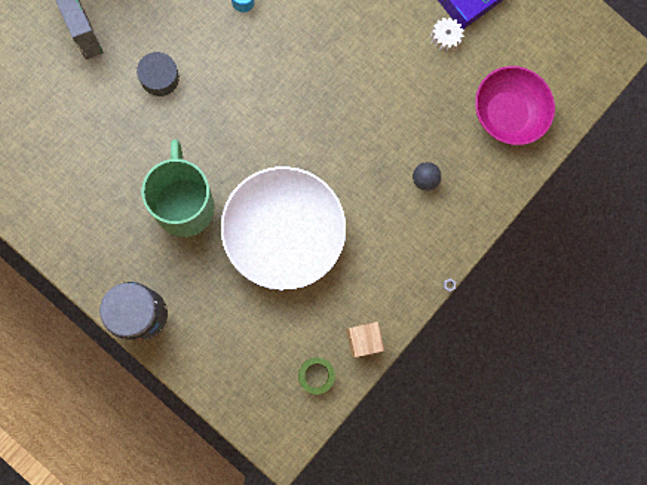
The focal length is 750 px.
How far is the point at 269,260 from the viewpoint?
39.85 inches

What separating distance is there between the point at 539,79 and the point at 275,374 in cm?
54.7

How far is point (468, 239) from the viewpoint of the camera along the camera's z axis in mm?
1044

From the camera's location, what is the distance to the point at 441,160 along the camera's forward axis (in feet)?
3.47

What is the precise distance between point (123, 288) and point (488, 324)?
1.07m

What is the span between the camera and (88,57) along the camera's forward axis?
1.03 meters

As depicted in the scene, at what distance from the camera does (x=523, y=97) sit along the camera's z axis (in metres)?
1.07

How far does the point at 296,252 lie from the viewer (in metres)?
1.02

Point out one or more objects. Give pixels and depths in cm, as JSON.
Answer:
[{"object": "cap", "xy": [158, 73], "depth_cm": 101.4}, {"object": "ball", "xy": [426, 177], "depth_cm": 101.2}]

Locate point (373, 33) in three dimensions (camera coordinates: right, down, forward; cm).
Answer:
(7.1, -30.0, 107.7)

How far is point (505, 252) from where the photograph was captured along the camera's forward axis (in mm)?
1783

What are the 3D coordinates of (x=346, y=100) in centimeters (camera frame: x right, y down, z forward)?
(3.3, -20.0, 105.9)

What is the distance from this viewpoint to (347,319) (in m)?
1.01
